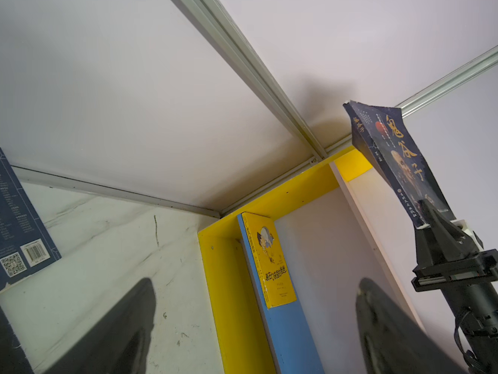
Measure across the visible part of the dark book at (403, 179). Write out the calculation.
Physical span ≈ 19.8 cm
Opposite edges: (365, 104), (425, 222)
Span in pixels = sqrt((425 - 365)^2 + (222 - 104)^2) = 132 px
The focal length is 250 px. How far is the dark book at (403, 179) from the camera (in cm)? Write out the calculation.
Distance from the camera = focal length * physical span / span in pixels = 250 * 19.8 / 132 = 37.5 cm
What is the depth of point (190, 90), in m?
0.415
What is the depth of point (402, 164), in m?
0.399
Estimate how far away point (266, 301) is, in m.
0.553
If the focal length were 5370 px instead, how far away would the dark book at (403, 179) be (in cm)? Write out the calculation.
Distance from the camera = focal length * physical span / span in pixels = 5370 * 19.8 / 132 = 805.5 cm
